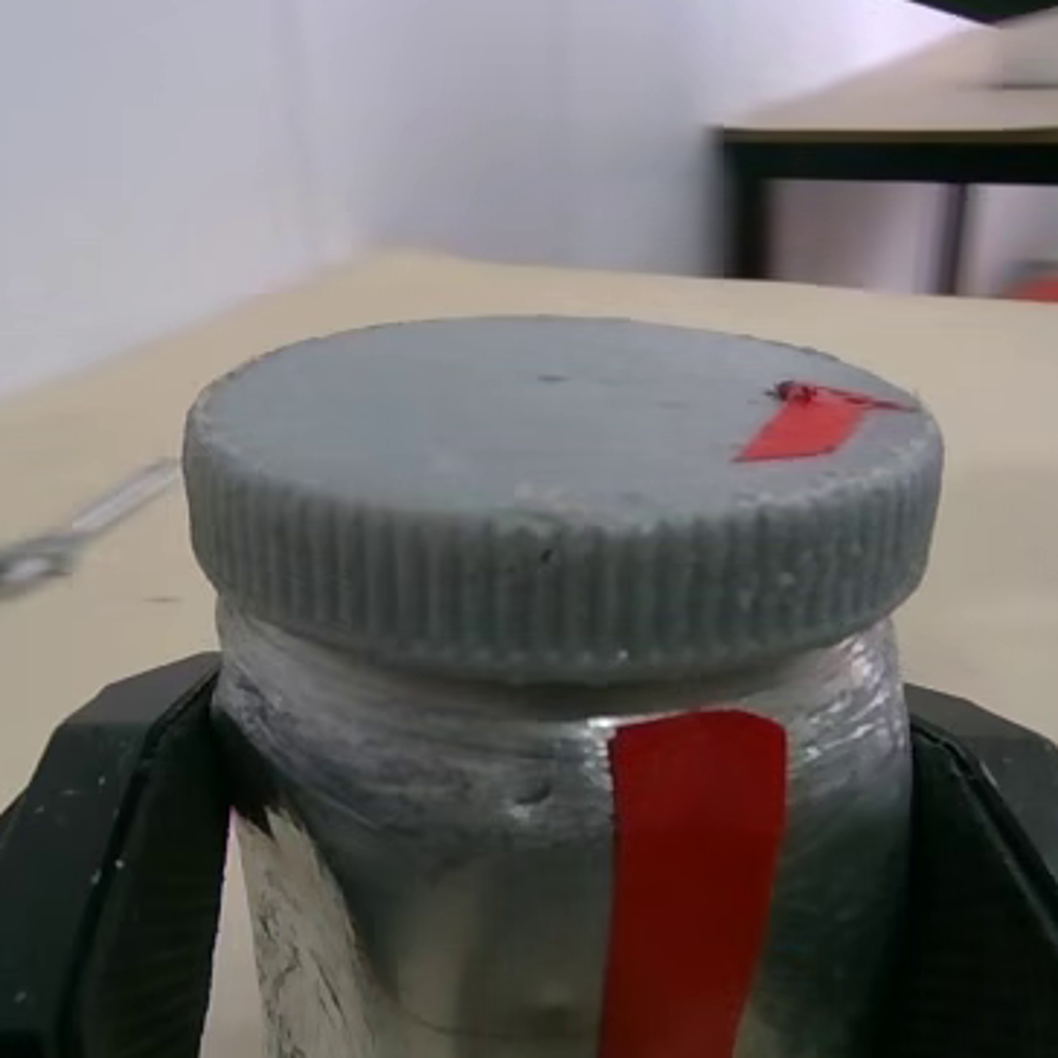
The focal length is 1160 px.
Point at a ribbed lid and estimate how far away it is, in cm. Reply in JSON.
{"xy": [518, 501], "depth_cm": 6.1}
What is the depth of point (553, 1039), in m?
0.070
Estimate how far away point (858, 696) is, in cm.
7.1
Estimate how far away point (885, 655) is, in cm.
7.4
